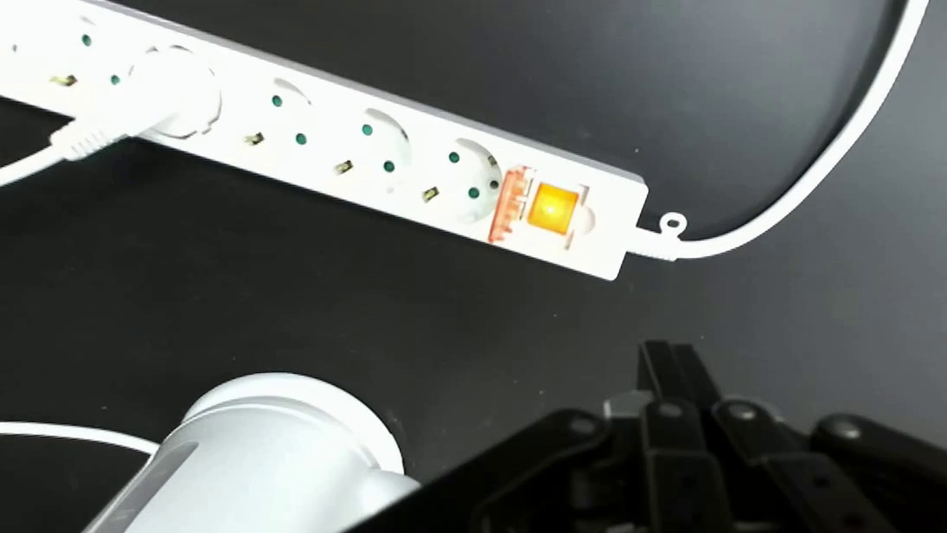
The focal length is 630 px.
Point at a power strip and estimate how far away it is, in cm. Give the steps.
Position in the image: (321, 132)
Edge pixels: (297, 185), (330, 76)
Size in pixels = √((330 - 297)² + (185 - 76)²) = 114 px
Real size ≈ 5.1 cm
Depth = focal length × real size / size in pixels = 630 × 5.1 / 114 = 28.2 cm
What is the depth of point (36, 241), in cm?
33.5
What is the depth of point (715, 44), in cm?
30.8
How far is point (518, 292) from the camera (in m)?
0.352
